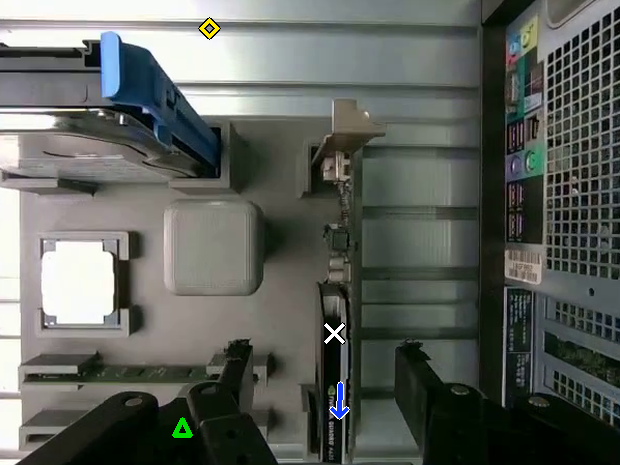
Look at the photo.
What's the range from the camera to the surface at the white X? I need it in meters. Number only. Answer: 0.187
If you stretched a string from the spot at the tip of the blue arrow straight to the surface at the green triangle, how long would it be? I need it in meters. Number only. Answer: 0.112
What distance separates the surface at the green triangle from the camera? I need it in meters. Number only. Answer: 0.094
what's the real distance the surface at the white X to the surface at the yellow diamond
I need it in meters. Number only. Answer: 0.211
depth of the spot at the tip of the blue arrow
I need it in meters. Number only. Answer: 0.189
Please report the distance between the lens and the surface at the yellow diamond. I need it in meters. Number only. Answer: 0.265
